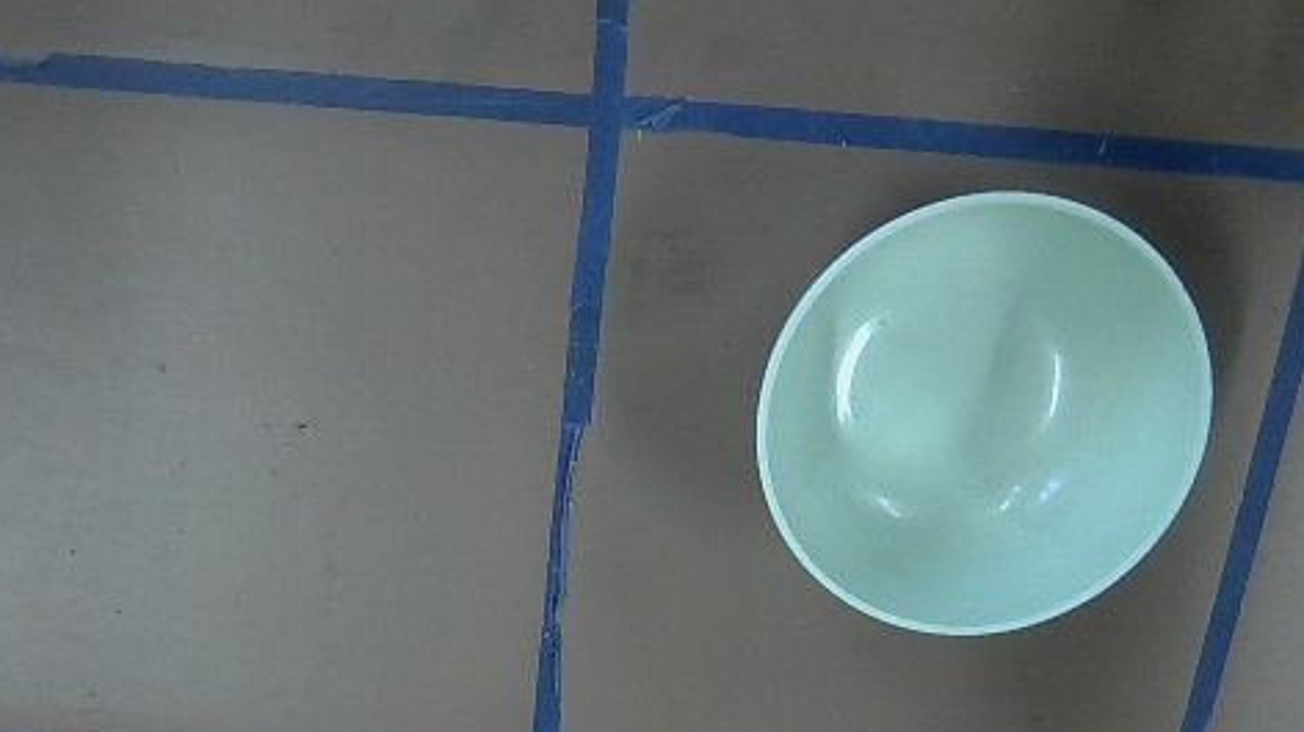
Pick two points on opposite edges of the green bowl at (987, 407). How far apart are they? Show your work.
Actual size ~ 13.6 cm
Opposite edges: (763, 488), (1203, 341)
Size in the image = sqrt((1203 - 763)**2 + (488 - 341)**2) = 464 px
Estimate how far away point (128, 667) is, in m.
0.467
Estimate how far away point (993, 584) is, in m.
0.418
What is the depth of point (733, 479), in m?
0.447
